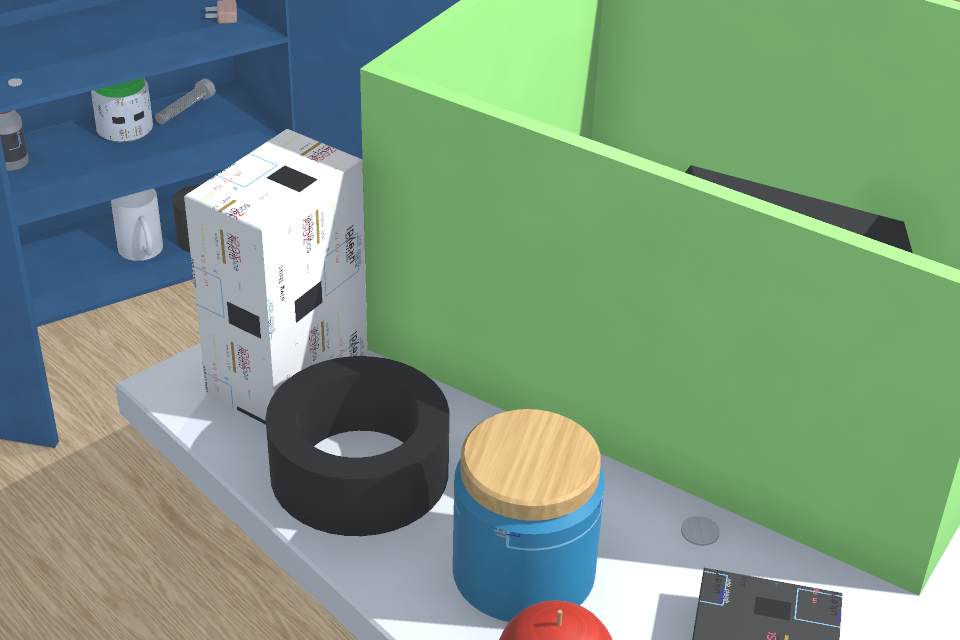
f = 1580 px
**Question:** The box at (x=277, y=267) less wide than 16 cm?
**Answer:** Yep

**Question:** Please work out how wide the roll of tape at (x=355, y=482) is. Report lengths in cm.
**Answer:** 10.8 cm

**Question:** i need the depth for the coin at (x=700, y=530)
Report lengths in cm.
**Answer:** 96.2 cm

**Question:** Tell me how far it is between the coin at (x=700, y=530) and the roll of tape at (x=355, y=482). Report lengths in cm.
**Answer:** 21.3 cm

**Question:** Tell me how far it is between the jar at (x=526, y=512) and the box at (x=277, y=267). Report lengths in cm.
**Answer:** 22.7 cm

